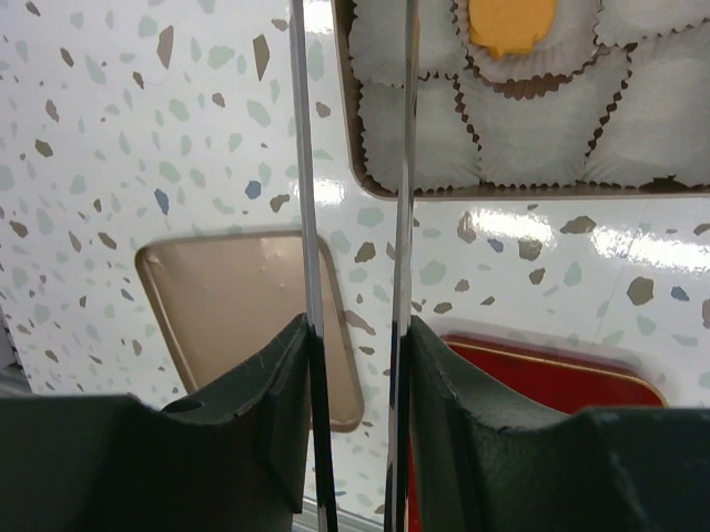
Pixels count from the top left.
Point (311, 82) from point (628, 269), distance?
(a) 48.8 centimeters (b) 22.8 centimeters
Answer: b
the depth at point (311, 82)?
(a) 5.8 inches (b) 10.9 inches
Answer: b
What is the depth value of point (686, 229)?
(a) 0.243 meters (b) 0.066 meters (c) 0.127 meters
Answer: a
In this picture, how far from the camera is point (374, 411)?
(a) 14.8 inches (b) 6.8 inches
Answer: a
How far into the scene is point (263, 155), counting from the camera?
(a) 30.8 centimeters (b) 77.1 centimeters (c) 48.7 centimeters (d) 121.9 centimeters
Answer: a
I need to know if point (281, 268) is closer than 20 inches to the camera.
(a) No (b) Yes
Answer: b
